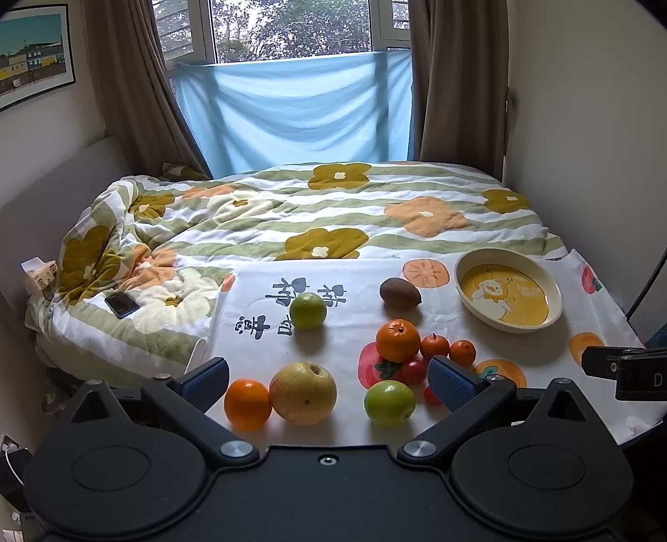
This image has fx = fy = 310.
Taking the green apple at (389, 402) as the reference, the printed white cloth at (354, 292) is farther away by 19.5 cm.
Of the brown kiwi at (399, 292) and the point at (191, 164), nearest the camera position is the brown kiwi at (399, 292).
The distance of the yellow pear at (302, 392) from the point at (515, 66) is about 168.5 cm.
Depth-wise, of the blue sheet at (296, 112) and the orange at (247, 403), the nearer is the orange.
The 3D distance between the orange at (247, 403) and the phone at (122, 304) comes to 72.9 cm.
